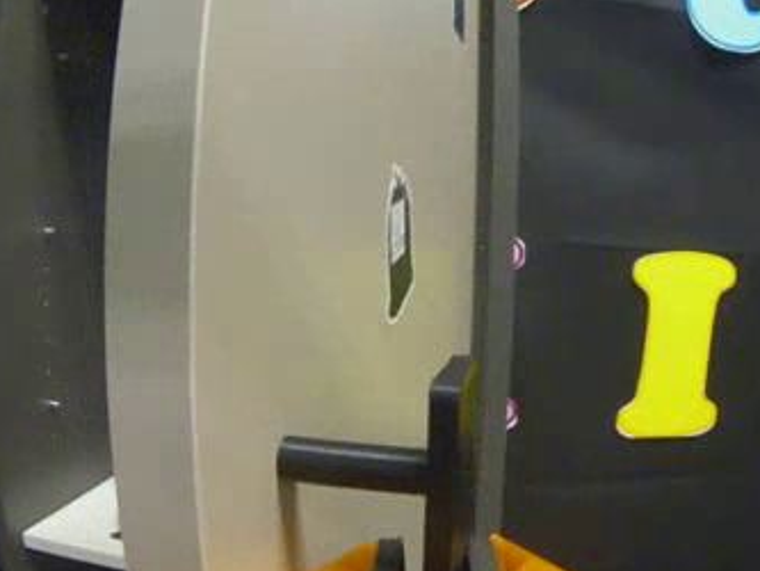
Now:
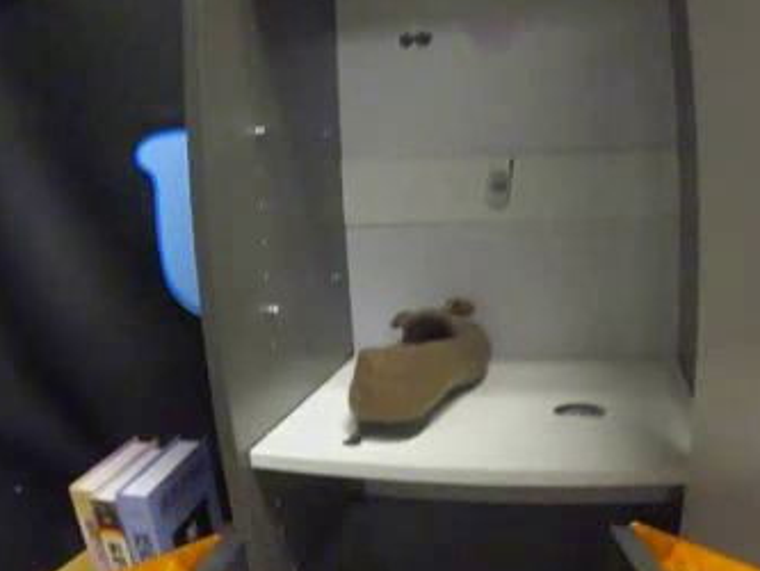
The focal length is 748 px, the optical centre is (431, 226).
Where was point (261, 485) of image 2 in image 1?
[35, 564]
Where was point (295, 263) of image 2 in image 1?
[81, 362]
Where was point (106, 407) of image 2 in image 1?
out of view
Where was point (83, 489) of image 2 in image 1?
out of view
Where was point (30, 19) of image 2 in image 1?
out of view
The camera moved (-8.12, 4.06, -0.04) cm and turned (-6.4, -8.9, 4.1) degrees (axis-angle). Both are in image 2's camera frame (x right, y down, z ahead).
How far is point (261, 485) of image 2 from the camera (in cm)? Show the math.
Same point in image 1: (35, 564)
Lens distortion: too large to triangulate
Depth ≈ 52.9 cm
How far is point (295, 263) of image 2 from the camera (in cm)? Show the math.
Same point in image 1: (81, 362)
Lens distortion: too large to triangulate
Depth ≈ 62.5 cm
